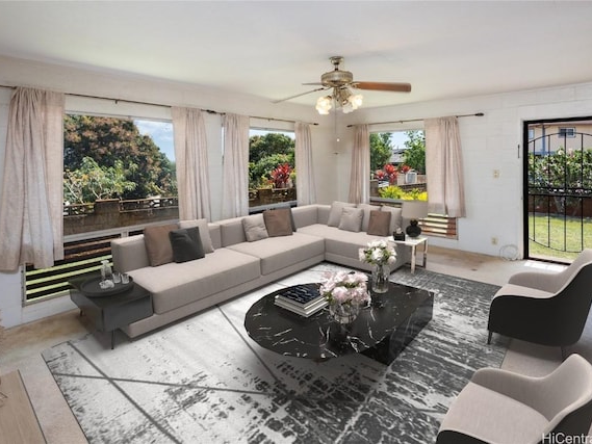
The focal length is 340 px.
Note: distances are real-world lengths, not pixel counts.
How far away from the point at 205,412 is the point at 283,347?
637mm

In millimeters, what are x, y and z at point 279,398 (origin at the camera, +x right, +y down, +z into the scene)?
(-113, 1199, 2335)

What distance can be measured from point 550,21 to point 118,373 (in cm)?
426

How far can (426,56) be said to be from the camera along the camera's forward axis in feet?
11.3

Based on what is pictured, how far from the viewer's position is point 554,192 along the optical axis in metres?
5.36

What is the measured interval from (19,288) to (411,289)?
3.96 metres

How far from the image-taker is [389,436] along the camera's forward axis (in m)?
2.01

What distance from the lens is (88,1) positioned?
2.19 m

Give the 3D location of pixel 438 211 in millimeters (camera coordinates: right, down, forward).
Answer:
(2484, -180, 6015)

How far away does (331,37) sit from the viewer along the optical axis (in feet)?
9.53

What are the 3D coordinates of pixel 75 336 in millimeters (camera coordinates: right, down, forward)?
(-2085, 1082, 3248)

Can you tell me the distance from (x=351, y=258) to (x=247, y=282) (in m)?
1.66

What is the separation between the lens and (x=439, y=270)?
4923 mm

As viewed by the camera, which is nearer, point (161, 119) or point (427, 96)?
point (161, 119)

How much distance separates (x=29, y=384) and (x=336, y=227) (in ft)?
14.4

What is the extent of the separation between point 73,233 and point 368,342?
11.4ft

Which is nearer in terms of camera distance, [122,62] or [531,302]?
[531,302]

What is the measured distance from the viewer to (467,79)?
4.46 meters

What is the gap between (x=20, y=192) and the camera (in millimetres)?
3359

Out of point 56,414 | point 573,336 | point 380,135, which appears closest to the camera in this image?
point 56,414

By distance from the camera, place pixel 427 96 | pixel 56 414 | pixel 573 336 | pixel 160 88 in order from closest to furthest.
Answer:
pixel 56 414, pixel 573 336, pixel 160 88, pixel 427 96

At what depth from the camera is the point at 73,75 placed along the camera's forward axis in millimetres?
3699

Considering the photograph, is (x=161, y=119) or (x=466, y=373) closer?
(x=466, y=373)
